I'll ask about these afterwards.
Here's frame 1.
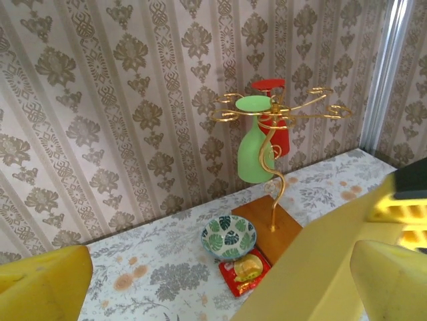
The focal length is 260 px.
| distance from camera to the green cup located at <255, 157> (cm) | 53.2 |
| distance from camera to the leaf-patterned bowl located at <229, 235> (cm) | 63.1 |
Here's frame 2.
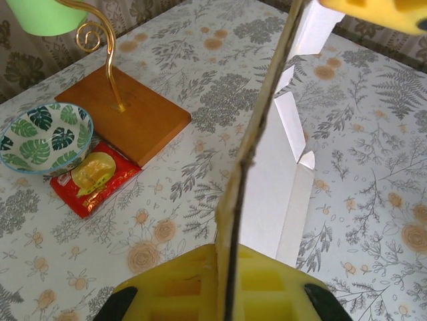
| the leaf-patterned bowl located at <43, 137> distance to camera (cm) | 39.9 |
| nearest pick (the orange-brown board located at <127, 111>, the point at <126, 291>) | point at <126, 291> |
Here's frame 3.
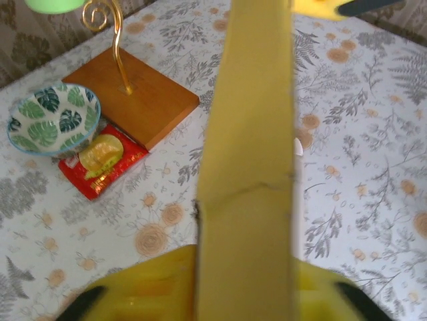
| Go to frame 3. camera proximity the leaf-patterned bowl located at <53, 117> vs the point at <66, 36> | leaf-patterned bowl located at <53, 117> |
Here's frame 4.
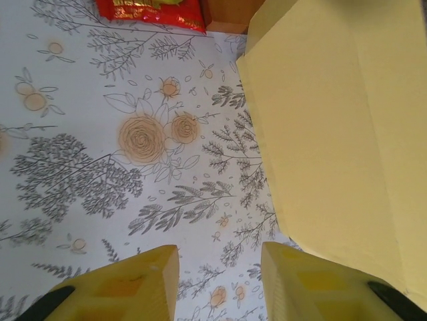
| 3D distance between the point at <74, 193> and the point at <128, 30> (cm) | 13.9 |
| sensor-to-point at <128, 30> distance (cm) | 21.7 |
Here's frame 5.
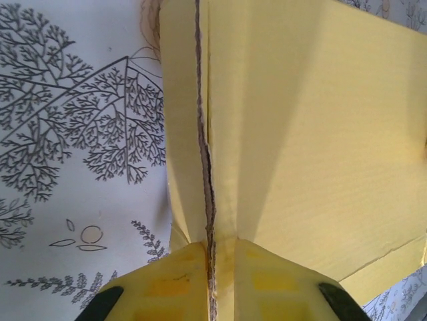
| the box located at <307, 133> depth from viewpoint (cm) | 10.6 |
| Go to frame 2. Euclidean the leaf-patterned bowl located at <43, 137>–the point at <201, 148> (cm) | 24.5 |
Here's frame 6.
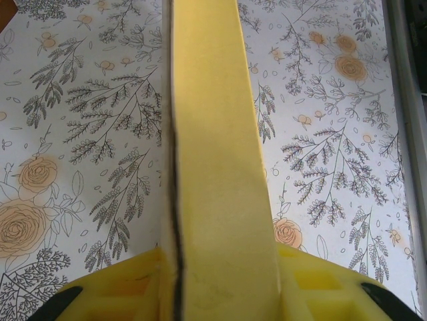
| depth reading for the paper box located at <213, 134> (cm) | 7.4 |
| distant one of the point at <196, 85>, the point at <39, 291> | point at <39, 291> |
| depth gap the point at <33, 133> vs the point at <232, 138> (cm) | 13.8 |
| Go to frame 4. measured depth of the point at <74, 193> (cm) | 18.4 |
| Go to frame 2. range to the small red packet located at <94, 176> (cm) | 37.0 |
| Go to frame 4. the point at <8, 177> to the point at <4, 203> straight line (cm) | 1.6 |
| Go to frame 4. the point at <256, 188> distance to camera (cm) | 28.6 |
